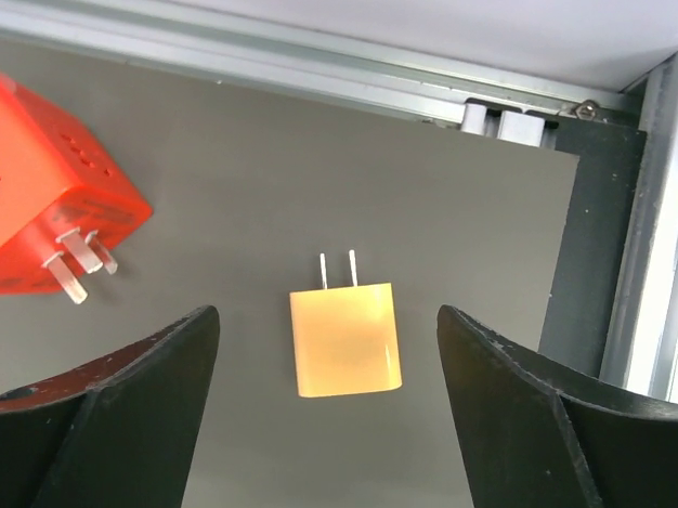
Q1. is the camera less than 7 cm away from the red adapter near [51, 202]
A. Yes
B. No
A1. B.

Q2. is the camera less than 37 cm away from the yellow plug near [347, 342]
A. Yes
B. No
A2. A.

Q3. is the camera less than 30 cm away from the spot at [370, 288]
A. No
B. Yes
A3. B.

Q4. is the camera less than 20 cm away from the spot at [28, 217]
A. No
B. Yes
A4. B.

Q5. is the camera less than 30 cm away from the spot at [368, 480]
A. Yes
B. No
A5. A.

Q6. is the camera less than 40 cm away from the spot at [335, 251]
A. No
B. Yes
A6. B.

